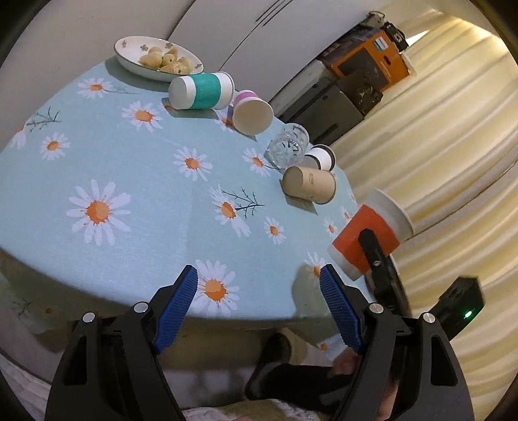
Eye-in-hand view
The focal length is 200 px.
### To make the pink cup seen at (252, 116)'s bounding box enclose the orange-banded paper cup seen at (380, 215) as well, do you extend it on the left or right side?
right

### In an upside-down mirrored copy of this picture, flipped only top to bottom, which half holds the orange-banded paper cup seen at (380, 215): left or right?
right

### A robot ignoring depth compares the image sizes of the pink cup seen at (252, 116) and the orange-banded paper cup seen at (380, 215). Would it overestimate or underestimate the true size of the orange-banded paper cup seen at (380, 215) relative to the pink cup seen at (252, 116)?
overestimate

